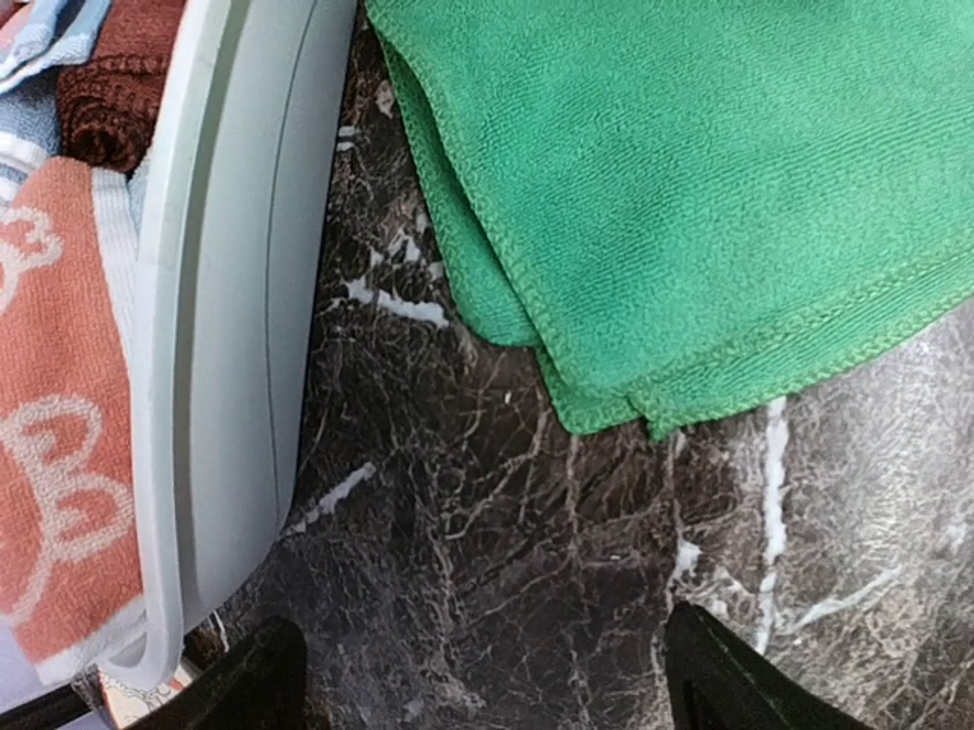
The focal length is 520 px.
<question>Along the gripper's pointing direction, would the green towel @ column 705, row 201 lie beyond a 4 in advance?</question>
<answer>No.</answer>
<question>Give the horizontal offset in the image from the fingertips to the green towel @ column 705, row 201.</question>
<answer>2.0 in right.</answer>
